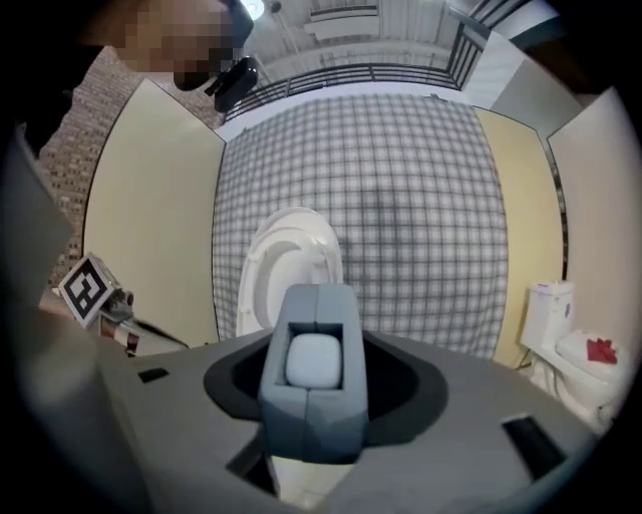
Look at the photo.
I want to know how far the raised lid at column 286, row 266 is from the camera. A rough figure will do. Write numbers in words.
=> Fifty-five centimetres
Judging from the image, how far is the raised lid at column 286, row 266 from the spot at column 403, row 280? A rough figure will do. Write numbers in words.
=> Fifty centimetres
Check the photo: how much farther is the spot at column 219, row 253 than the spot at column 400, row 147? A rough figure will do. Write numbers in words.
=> Forty-one centimetres
